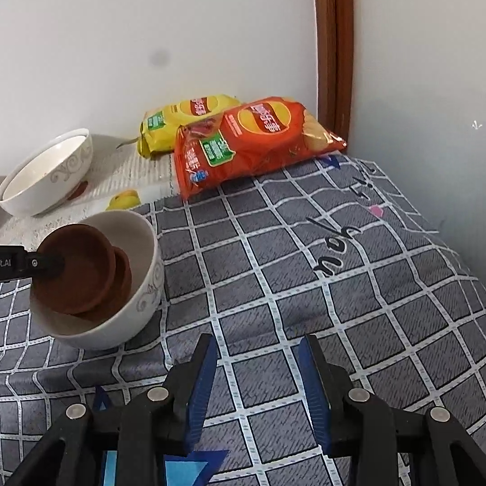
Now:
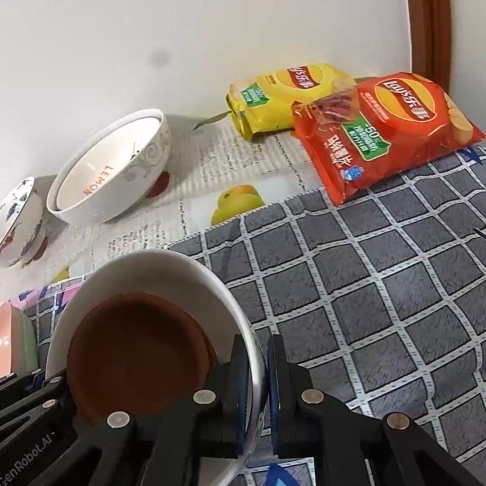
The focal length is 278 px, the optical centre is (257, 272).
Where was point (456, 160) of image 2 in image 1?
[313, 166]
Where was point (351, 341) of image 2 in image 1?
[170, 297]
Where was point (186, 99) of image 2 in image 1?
[114, 122]
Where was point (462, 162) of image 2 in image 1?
[320, 168]
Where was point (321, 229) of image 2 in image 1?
[171, 220]
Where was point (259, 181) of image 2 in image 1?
[143, 188]
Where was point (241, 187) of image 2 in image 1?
[128, 191]
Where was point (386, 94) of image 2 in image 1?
[247, 114]
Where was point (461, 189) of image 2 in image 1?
[308, 188]
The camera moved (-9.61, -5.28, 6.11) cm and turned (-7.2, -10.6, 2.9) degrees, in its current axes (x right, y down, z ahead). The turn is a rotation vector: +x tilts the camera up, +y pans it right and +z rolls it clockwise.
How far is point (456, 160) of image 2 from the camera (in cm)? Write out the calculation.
In image 1: (313, 166)
Lens distortion: too large to triangulate
Estimated depth ~ 22.5 cm
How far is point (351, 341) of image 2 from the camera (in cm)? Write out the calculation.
In image 1: (170, 297)
Lens distortion: too large to triangulate
Estimated depth ~ 17.8 cm
